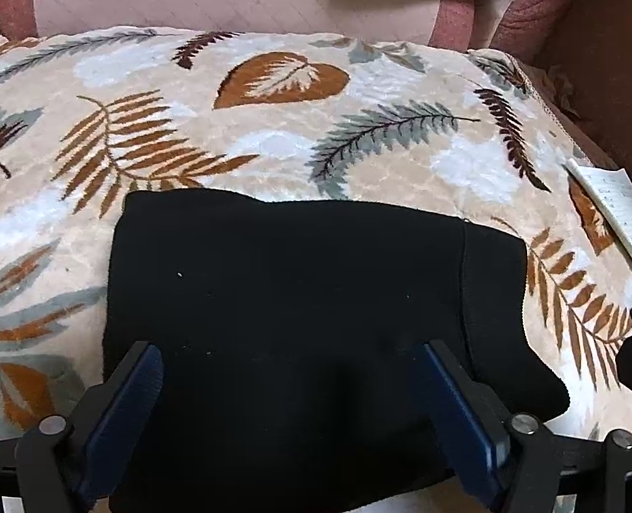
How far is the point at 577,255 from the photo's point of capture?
0.991ft

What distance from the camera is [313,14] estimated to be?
476 millimetres

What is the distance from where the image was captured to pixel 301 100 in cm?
34.9

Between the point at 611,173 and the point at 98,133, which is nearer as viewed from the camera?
the point at 98,133

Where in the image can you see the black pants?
(308, 332)

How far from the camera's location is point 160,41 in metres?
0.38

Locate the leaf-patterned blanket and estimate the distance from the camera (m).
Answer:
(158, 126), 0.282 m

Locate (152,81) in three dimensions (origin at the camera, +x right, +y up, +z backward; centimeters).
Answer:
(-15.6, 16.9, -31.9)

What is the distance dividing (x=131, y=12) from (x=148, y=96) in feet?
0.80

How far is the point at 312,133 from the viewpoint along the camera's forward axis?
0.32 metres

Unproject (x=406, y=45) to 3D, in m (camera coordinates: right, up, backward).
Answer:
(0.142, 0.316, -0.509)

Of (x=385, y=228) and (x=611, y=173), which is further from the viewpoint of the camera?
(x=611, y=173)

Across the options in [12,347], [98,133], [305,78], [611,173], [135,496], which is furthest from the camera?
[611,173]

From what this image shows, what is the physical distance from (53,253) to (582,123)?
732 mm

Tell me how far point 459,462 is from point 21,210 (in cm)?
27.6

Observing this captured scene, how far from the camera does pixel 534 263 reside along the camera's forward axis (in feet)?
0.92

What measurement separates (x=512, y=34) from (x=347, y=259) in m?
0.66

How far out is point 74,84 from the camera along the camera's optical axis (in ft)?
0.97

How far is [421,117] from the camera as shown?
37.0 cm
